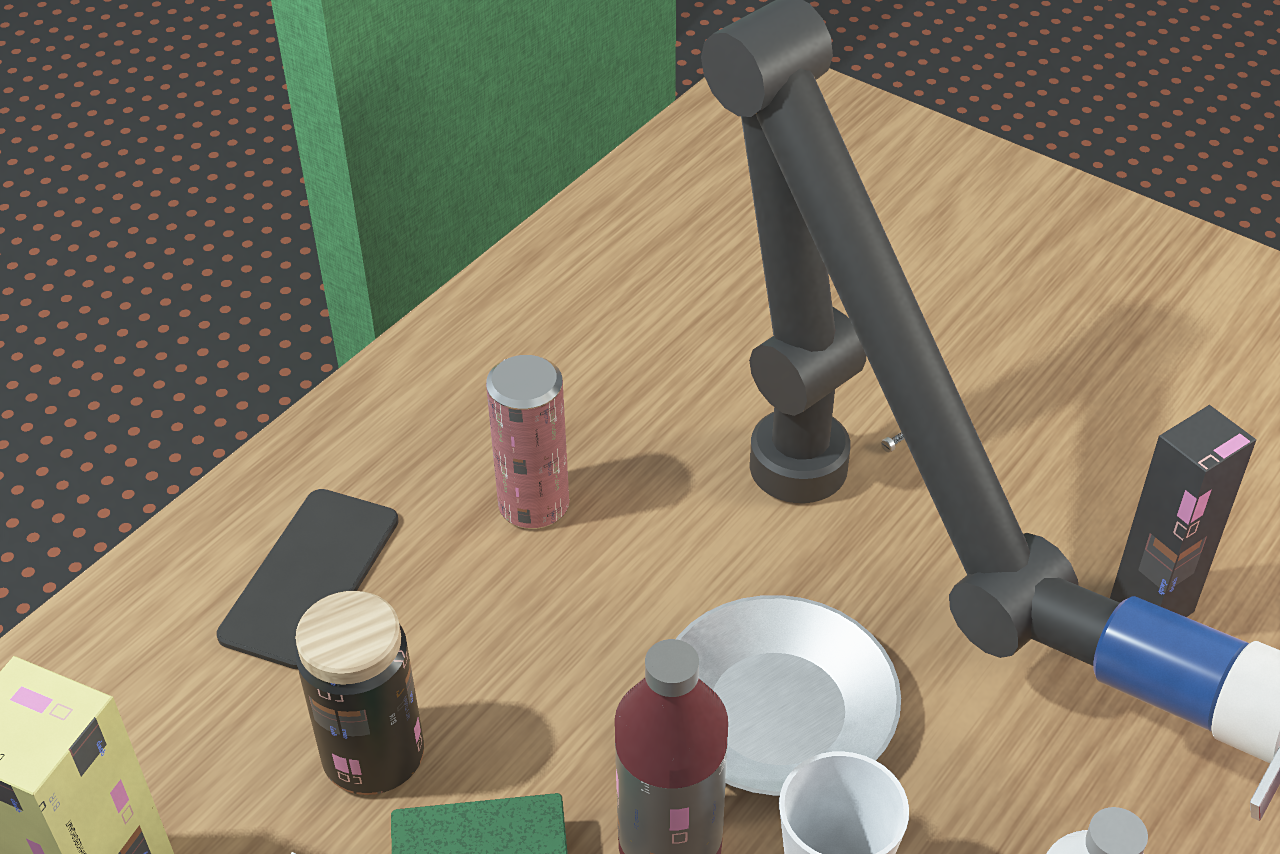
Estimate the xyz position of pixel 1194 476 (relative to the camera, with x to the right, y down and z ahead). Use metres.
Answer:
(0.347, 0.031, 1.080)

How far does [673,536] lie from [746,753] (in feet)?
0.642

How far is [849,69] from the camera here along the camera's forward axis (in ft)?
10.751

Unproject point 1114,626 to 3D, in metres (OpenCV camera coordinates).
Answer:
(0.289, 0.121, 1.051)

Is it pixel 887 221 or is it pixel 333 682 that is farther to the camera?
pixel 887 221

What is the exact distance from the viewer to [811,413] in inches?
48.75

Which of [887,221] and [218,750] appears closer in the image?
[218,750]

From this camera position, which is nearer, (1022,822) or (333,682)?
(333,682)

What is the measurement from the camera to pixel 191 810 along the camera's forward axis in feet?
3.642

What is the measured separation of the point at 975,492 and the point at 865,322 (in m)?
0.128

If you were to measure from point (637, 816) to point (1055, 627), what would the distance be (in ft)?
0.941

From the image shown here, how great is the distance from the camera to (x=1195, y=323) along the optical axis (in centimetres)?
142.4

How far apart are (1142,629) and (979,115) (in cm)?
226.2

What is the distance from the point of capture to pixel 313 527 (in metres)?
1.265

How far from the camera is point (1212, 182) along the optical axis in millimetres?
3030

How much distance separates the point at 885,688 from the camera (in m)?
1.149

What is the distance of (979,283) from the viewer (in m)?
1.460

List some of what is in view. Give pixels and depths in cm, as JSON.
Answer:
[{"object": "jar", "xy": [360, 692], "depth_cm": 103.2}, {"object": "bottle", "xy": [671, 758], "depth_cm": 97.0}]
